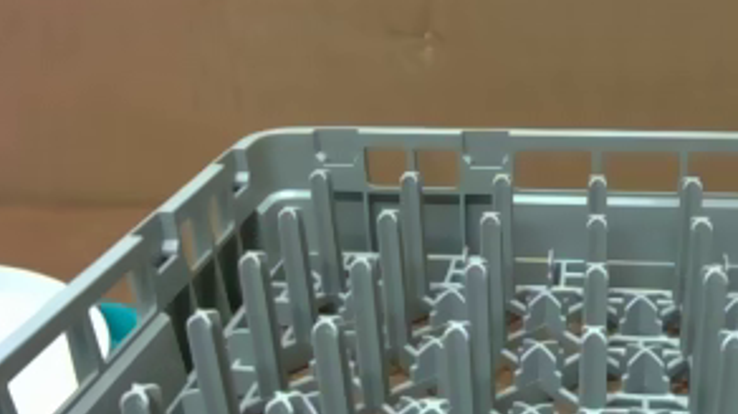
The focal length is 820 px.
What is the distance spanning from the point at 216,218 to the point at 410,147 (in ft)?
0.41

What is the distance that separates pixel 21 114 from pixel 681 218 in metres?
0.55

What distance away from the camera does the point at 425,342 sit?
458mm

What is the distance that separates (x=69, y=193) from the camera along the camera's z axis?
752 millimetres

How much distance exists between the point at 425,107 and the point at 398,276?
185mm

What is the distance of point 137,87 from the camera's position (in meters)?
0.69

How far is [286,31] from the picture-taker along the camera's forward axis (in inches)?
24.94

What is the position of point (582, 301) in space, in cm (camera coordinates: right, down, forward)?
(12.7, 5.6, 47.4)

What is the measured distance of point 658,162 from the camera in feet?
1.88

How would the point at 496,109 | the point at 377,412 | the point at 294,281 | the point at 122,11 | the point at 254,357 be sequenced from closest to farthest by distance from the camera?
the point at 377,412 → the point at 254,357 → the point at 294,281 → the point at 496,109 → the point at 122,11

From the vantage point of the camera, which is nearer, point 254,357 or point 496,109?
point 254,357

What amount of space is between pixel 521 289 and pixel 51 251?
0.36m

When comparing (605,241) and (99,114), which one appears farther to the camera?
(99,114)

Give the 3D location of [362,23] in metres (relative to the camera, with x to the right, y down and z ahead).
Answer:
(-0.002, -0.133, 0.612)

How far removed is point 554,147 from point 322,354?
0.697 ft

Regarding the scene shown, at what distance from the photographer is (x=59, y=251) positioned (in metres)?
0.66

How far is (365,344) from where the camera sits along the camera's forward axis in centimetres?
41.6

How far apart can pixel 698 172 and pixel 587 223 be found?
15.1cm

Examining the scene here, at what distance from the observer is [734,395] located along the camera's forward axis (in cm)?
29.5

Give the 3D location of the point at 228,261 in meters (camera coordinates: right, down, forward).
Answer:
(-0.077, 0.031, 0.480)

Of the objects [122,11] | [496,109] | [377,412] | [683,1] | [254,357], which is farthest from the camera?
[122,11]

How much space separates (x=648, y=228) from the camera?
49.0 centimetres
